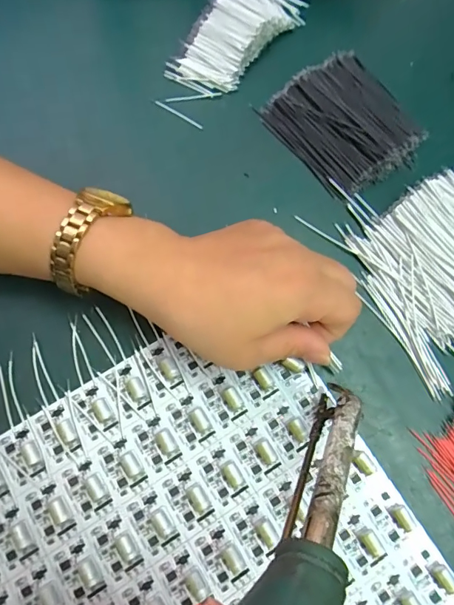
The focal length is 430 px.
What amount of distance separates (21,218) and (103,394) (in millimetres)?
108

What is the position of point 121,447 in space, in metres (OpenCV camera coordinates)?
(-0.060, 0.082, 0.245)

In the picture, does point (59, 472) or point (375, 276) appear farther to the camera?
point (375, 276)

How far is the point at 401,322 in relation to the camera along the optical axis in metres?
0.27

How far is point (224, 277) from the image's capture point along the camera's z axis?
0.21 meters

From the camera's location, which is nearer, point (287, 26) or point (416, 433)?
point (416, 433)

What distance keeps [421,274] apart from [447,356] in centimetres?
5.2

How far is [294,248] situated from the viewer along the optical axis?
8.93 inches

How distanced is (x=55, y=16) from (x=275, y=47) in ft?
0.61

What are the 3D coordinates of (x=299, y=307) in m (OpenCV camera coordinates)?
(0.036, 0.002, 0.214)

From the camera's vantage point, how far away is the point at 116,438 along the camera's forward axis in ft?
0.81

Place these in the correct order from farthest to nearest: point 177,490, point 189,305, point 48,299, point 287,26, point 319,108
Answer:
1. point 287,26
2. point 319,108
3. point 48,299
4. point 177,490
5. point 189,305

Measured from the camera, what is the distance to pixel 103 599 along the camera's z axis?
0.735ft

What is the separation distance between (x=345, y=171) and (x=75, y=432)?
9.26 inches

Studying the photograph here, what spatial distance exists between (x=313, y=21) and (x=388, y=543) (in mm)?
364

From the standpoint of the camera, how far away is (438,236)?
27.2 centimetres

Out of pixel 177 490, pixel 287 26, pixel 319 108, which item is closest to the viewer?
pixel 177 490

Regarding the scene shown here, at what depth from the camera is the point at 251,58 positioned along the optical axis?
0.31 metres

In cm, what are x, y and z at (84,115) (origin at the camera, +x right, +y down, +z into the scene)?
(-13.9, -18.2, 42.2)

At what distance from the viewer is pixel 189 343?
0.22 m

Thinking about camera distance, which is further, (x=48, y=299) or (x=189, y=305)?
(x=48, y=299)

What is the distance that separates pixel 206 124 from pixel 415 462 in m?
0.26

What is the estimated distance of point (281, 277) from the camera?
0.698 ft
